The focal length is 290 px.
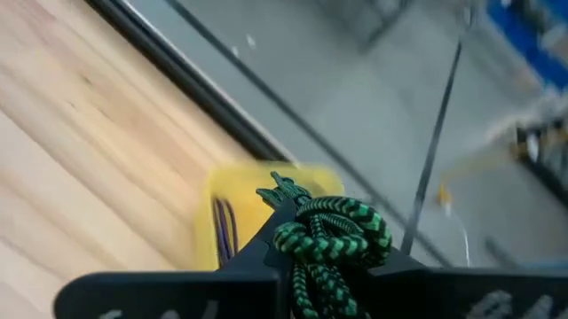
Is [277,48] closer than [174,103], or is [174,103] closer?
[174,103]

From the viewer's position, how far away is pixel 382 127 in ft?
6.946

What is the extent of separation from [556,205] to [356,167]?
9.935 feet

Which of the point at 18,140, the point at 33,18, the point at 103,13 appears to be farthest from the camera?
the point at 103,13

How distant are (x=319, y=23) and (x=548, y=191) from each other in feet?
10.717

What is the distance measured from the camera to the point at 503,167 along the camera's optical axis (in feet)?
9.706

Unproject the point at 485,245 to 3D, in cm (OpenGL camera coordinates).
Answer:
(151.2, -63.2, -211.0)

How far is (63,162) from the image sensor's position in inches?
8.97

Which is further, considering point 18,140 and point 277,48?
point 277,48

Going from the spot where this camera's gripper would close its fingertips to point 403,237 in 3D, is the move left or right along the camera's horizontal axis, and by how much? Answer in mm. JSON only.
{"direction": "right", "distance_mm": 710}

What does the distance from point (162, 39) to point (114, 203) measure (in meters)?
0.195

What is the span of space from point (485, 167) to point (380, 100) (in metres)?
1.361

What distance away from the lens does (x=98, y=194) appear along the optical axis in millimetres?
229

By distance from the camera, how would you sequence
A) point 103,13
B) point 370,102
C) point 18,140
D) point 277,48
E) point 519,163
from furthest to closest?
1. point 519,163
2. point 370,102
3. point 277,48
4. point 103,13
5. point 18,140

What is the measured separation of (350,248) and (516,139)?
4421mm

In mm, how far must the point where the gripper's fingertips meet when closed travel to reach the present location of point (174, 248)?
173

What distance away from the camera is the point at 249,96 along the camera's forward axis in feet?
5.135

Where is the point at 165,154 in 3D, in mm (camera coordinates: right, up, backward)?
(-110, 6, -274)

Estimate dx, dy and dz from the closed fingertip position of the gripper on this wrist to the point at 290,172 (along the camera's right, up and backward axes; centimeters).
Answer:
(-0.3, 0.8, -14.2)

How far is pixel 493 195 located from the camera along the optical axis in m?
2.551

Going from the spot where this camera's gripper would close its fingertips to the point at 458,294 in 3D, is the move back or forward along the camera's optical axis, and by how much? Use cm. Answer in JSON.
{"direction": "back", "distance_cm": 7.3}

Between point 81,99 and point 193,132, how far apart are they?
10.2 cm

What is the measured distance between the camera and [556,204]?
321.2 centimetres

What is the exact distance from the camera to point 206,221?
244 millimetres

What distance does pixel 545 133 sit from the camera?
127.00 inches

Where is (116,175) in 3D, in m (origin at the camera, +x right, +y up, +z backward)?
(-0.140, -0.013, -0.243)
